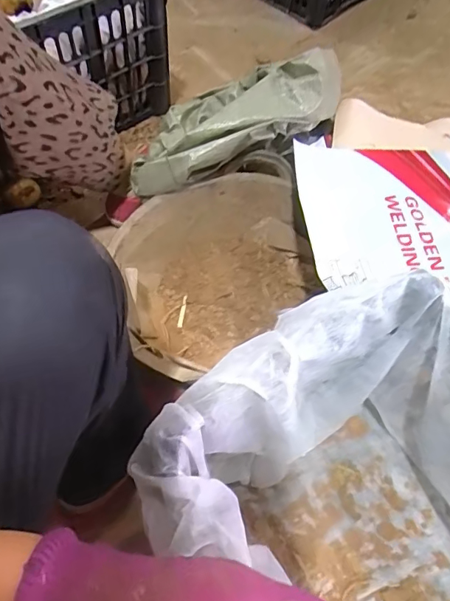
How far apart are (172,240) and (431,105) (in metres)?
0.737

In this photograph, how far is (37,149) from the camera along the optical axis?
581 mm

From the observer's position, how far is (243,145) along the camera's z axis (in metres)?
0.690

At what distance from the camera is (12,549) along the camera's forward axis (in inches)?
9.28

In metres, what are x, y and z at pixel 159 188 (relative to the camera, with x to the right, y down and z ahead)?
(-0.097, -0.167, 0.695)

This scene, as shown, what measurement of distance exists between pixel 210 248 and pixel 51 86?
1.088 ft

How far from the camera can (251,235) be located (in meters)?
0.792

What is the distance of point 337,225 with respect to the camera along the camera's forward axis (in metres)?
0.647

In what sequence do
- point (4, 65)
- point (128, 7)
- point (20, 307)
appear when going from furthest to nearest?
point (128, 7), point (4, 65), point (20, 307)

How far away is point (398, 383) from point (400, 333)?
3.87 inches

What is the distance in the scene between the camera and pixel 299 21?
1184mm

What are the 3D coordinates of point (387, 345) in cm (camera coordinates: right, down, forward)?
(17.5, 4.8, 50.0)

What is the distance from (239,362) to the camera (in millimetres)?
428

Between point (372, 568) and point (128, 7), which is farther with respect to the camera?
point (128, 7)

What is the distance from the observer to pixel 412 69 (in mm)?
1138

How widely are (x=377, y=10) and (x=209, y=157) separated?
0.903 meters

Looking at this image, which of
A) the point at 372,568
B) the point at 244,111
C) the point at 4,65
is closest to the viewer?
the point at 4,65

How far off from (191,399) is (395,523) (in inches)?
14.90

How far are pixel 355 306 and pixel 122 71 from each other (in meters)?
0.657

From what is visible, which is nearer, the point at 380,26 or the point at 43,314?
the point at 43,314

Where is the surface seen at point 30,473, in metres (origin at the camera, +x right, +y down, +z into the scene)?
(-0.115, 0.102, 0.276)

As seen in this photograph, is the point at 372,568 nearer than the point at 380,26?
Yes

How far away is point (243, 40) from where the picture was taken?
114.3 centimetres
